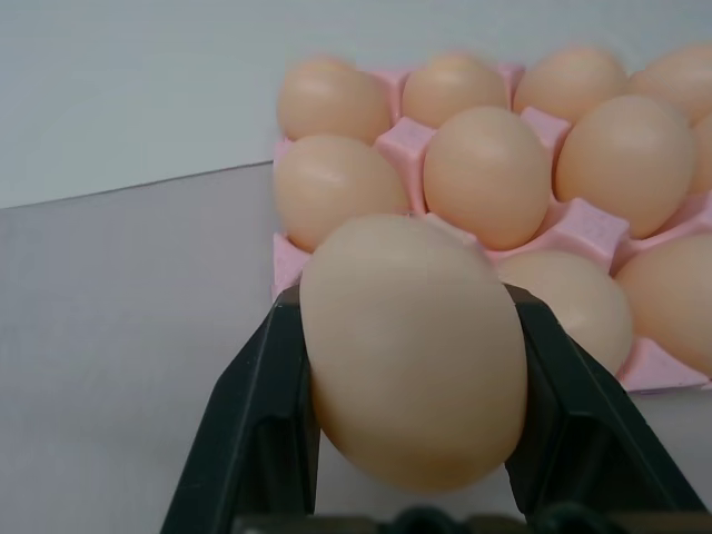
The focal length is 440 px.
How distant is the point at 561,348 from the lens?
0.07 metres

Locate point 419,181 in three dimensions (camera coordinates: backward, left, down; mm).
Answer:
(-151, -23, -30)

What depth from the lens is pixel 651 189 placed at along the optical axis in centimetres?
13.5

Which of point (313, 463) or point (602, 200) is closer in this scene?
point (313, 463)

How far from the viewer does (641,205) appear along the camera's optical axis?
0.448ft

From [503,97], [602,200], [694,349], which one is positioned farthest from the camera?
[503,97]

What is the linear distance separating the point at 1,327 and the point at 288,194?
11.2cm

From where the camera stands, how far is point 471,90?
0.16 m

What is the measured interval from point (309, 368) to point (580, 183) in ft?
0.40

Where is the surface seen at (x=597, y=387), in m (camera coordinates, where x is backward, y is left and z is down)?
(-0.063, -0.036, 0.017)

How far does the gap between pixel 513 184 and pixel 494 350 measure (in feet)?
0.27

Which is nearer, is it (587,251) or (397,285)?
(397,285)

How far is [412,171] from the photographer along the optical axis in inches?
5.94

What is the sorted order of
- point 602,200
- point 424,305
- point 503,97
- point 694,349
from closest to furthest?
point 424,305 < point 694,349 < point 602,200 < point 503,97

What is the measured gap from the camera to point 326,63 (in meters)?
0.17

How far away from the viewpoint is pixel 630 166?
135 mm

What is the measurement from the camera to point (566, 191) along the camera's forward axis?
0.15 metres

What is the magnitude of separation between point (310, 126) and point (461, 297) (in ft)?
0.37

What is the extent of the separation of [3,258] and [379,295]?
0.17m

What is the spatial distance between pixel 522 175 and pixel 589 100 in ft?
0.17

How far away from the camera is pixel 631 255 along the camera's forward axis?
13.8 centimetres

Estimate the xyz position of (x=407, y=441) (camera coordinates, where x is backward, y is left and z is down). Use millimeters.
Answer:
(-63, -8, 25)

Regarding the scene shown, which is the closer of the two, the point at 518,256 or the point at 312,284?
the point at 312,284
